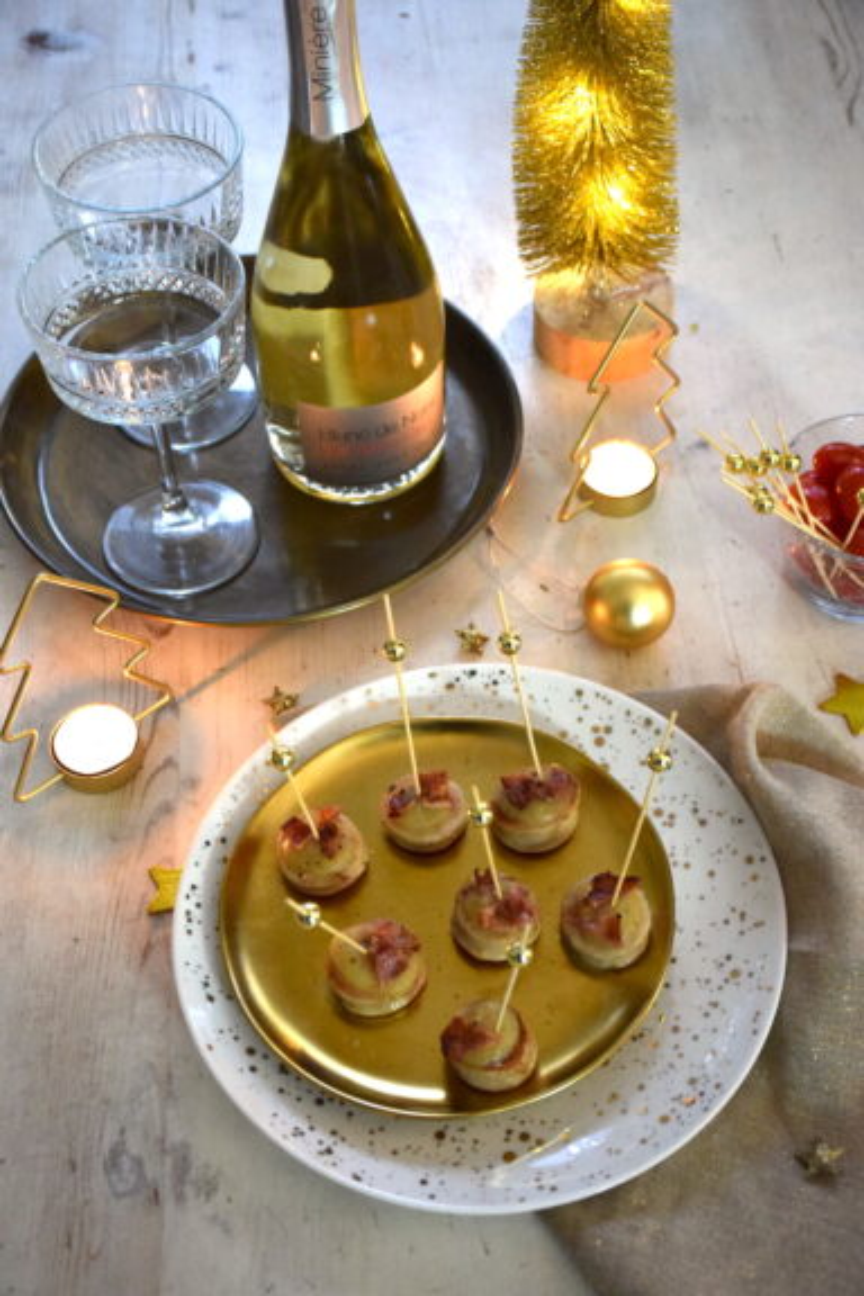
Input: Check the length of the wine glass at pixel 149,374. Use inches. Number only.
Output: 6.1
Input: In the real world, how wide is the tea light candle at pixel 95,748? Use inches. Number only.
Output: 1.4
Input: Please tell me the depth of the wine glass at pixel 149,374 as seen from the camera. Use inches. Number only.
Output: 32.5
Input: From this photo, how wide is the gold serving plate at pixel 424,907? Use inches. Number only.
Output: 6.3
